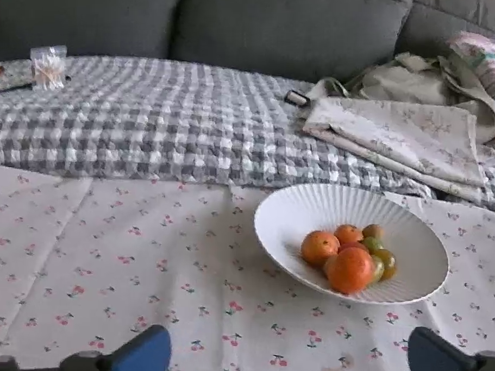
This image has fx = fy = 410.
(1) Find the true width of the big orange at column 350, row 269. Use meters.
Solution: 0.043 meters
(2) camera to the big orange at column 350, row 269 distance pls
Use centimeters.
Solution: 34.8 centimeters
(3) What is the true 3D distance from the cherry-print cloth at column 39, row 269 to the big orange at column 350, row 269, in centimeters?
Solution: 30.5 centimeters
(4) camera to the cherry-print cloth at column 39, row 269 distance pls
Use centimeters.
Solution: 35.2 centimeters
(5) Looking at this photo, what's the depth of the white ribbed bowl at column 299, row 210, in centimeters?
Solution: 47.2 centimeters
